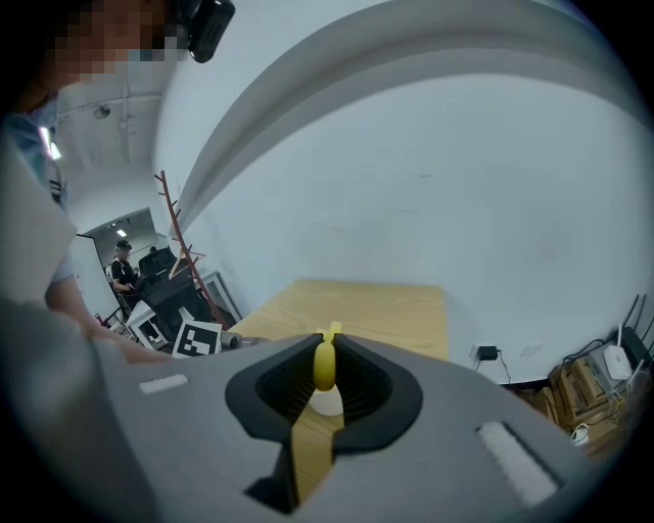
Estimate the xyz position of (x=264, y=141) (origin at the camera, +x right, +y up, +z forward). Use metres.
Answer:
(-0.262, 0.473, 0.503)

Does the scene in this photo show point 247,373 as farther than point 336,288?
No

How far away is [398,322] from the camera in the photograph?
338 mm

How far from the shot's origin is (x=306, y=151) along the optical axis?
0.448 meters

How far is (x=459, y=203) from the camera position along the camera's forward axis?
308mm

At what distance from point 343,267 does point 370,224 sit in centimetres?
19.2

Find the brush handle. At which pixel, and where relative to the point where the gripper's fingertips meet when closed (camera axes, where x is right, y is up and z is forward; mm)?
[323, 365], offset (3, -12, -23)

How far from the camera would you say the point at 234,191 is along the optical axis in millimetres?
721

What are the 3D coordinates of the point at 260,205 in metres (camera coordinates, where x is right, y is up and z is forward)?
(-0.323, 0.249, 0.661)

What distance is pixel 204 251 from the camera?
140.4cm

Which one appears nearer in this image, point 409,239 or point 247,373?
point 247,373

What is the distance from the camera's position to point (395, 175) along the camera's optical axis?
360 mm

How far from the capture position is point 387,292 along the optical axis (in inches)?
18.10

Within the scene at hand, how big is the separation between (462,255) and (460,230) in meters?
0.074

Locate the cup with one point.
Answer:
(325, 400)

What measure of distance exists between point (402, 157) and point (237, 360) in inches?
18.54

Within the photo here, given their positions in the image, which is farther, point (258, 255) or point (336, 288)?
point (258, 255)

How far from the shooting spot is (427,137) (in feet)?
0.914

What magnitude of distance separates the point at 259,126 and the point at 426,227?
2.371 ft
